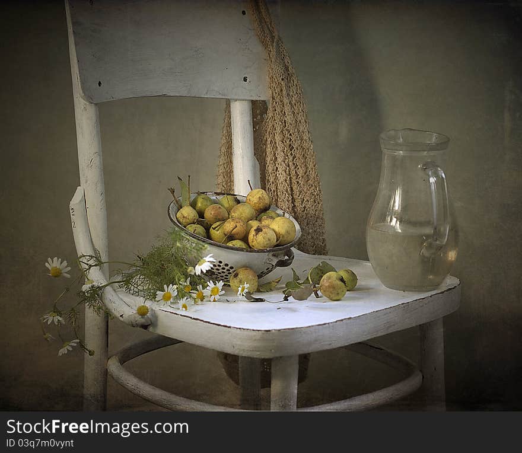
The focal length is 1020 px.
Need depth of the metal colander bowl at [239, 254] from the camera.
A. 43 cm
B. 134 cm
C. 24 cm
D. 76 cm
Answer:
B
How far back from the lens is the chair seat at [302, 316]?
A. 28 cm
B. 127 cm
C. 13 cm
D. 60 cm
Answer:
B
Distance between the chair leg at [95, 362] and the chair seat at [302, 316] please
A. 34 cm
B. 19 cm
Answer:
A
